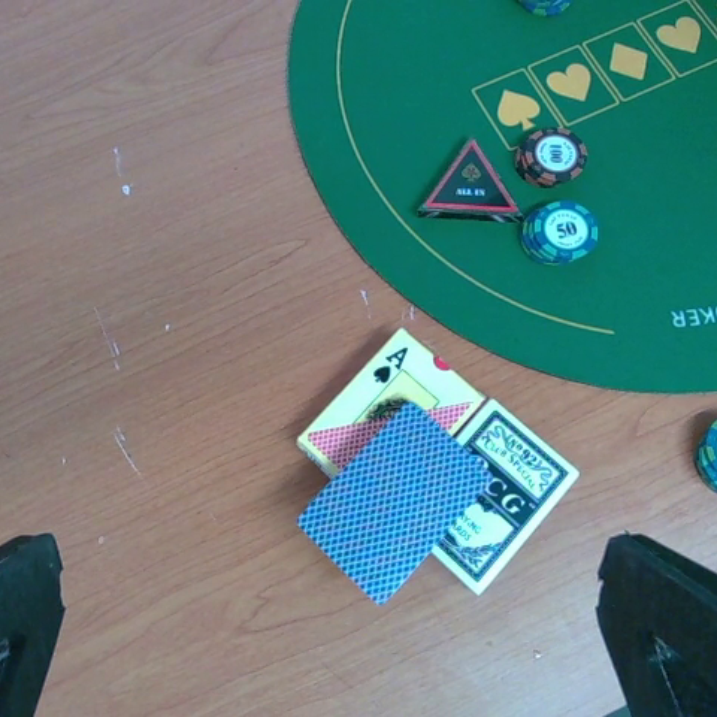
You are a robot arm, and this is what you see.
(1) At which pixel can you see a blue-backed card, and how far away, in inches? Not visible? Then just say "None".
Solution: (392, 501), 12.2 inches
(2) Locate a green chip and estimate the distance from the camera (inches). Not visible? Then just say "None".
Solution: (559, 230), 14.5 inches
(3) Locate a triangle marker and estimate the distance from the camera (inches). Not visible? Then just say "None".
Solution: (469, 179), 15.1 inches
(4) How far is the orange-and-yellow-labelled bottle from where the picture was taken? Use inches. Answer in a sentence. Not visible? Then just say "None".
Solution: None
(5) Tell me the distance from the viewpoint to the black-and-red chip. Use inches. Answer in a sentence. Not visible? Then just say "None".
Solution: I'd estimate 15.0 inches.
